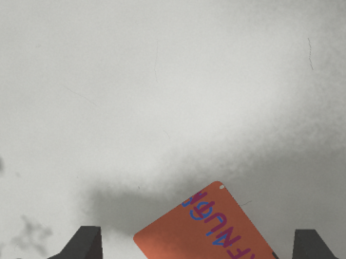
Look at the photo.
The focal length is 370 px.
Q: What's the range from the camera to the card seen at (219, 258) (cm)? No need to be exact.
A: 18 centimeters
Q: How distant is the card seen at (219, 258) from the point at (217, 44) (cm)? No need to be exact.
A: 10 centimeters
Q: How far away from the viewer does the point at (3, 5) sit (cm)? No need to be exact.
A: 17 centimeters
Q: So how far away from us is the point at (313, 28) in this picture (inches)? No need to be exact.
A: 6 inches
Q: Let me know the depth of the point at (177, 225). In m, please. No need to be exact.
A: 0.18 meters
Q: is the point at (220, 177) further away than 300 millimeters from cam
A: no
